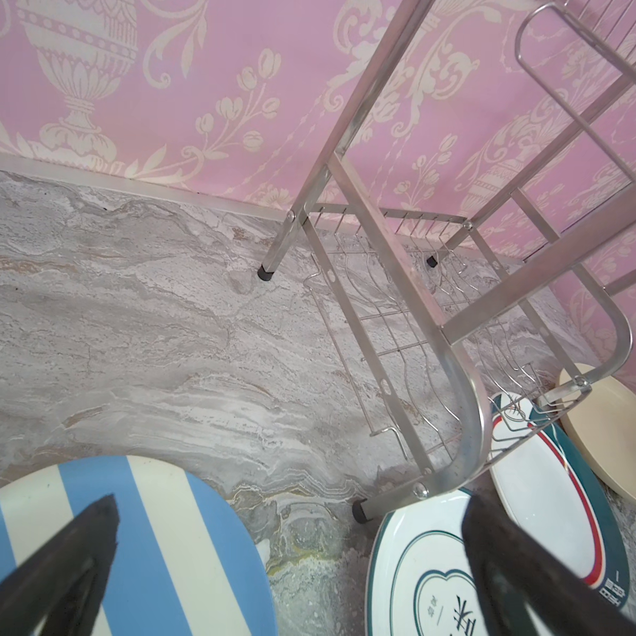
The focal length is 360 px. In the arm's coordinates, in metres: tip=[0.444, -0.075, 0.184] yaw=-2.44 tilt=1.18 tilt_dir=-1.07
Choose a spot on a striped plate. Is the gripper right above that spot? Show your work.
Striped plate: pixel (189, 581)
Spot straight below the gripper: (160, 572)
Error right in the picture ≈ 0.018 m
Error up in the picture ≈ -0.003 m
Picture right, in the arm's axes = (cos(yaw), sin(yaw)) = (cos(-2.44), sin(-2.44)) = (-0.764, -0.645)
Picture up, in the arm's axes = (-sin(yaw), cos(yaw)) = (0.645, -0.764)
Move = error right × picture right + error up × picture up = 0.018 × (-0.764, -0.645) + (-0.003) × (0.645, -0.764) = (-0.016, -0.009) m
New position = tip + move = (0.444, -0.075) + (-0.016, -0.009) = (0.428, -0.084) m
Distance to move = √((-0.016)² + (-0.009)²) = 0.018 m
Lined up (within 0.02 m)? 0.018 < 0.02, so yes
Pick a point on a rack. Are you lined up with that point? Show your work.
Rack: pixel (429, 312)
Spot straight below the gripper: (160, 572)
Error right in the picture ≈ 0.107 m
Error up in the picture ≈ 0.115 m
Picture right, in the arm's axes = (cos(yaw), sin(yaw)) = (cos(-2.44), sin(-2.44)) = (-0.764, -0.645)
Picture up, in the arm's axes = (-sin(yaw), cos(yaw)) = (0.645, -0.764)
Move = error right × picture right + error up × picture up = 0.107 × (-0.764, -0.645) + 0.115 × (0.645, -0.764) = (-0.008, -0.157) m
New position = tip + move = (0.444, -0.075) + (-0.008, -0.157) = (0.436, -0.232) m
Distance to move = √((-0.008)² + (-0.157)²) = 0.157 m
Lined up (within 0.02 m)? 0.157 ≥ 0.02, so no
